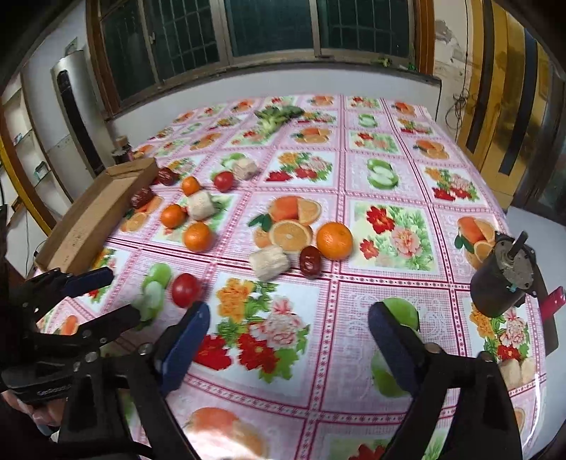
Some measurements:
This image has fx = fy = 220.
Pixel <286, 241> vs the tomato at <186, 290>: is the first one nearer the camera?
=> No.
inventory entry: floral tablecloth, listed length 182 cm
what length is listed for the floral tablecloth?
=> the listed length is 182 cm.
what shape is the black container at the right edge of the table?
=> it's roughly a cylinder.
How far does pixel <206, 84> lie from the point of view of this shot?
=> 1138 mm.
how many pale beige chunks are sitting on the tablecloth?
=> three
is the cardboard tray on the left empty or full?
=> empty
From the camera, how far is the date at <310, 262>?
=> 191 mm.
